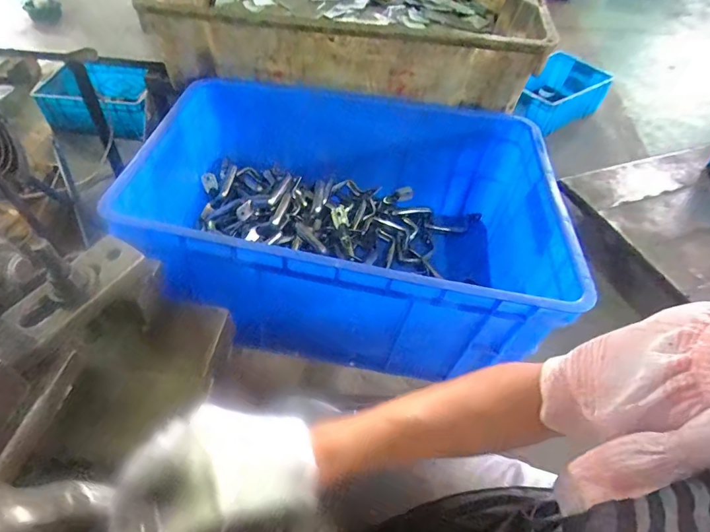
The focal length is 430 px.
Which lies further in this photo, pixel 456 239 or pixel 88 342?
pixel 456 239

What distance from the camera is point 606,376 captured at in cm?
27.2

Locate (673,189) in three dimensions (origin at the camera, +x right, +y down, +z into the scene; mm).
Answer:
(1088, -264, 1545)

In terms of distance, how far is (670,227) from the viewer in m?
1.450

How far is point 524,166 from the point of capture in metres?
0.662

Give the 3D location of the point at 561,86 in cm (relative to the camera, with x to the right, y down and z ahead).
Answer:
(97.9, -85.8, 212.1)

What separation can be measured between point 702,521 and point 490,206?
1.986ft

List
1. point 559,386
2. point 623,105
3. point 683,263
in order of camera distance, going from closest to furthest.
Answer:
1. point 559,386
2. point 683,263
3. point 623,105

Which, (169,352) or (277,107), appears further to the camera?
(277,107)

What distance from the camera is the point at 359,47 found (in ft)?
2.009

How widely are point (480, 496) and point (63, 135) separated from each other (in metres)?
2.118

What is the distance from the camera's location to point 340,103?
69.2 cm

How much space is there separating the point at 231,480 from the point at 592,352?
22.9 centimetres

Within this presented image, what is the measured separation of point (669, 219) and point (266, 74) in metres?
1.421

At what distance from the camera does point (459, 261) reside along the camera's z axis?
75.3 cm

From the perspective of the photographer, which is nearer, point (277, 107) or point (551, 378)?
point (551, 378)

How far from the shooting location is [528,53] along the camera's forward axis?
1.882 feet

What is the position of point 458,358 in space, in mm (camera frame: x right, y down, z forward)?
(124, 112, 531)

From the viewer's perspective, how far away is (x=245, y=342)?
0.561m

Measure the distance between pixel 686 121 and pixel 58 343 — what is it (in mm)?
2701

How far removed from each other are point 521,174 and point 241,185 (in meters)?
0.444

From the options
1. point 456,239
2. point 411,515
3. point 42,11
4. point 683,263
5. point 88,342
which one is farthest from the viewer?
point 683,263

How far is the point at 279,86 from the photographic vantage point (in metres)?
0.677
